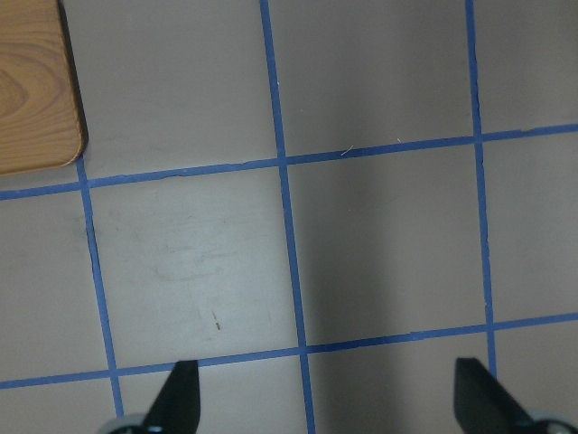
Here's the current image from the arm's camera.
(1) Estimate the camera's range to the spot at pixel (253, 358). (in m)
Solution: 0.532 metres
(2) How far into the scene is the spot at pixel (27, 357), counting from the camera? (in m)
Solution: 0.525 metres
(3) Tell me the distance between the spot at pixel (253, 358) and the spot at pixel (27, 357). (in m)
Solution: 0.285 metres
